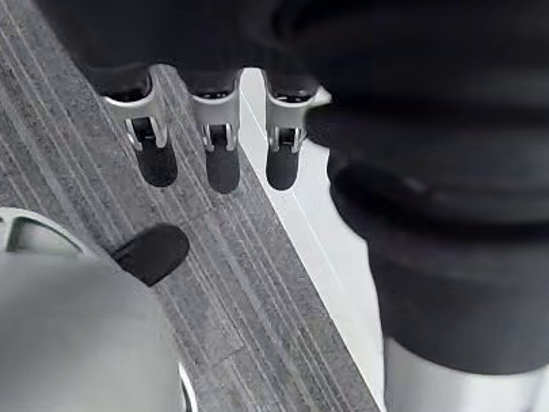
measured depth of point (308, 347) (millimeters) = 640
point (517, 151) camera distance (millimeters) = 48
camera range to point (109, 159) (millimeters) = 523
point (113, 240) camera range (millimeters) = 517
